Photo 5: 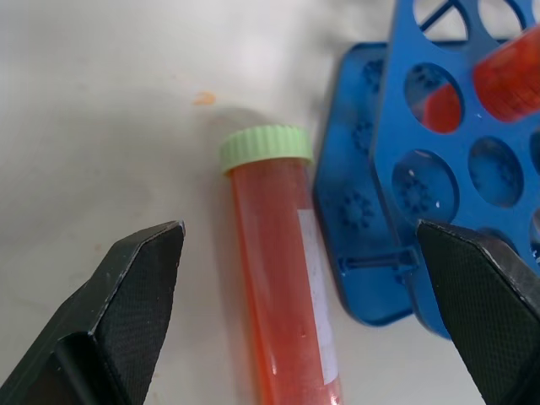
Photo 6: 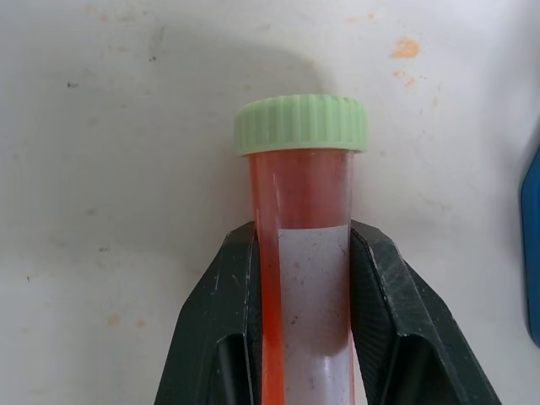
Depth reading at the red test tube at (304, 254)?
About 79 millimeters

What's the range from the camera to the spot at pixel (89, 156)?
About 94 millimeters

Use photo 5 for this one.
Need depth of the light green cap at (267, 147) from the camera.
About 118 millimeters

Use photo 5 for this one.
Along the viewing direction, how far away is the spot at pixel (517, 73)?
About 117 millimeters

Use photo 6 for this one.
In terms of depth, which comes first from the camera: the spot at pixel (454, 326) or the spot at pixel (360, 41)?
The spot at pixel (454, 326)

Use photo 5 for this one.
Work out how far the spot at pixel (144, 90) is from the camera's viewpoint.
About 133 millimeters

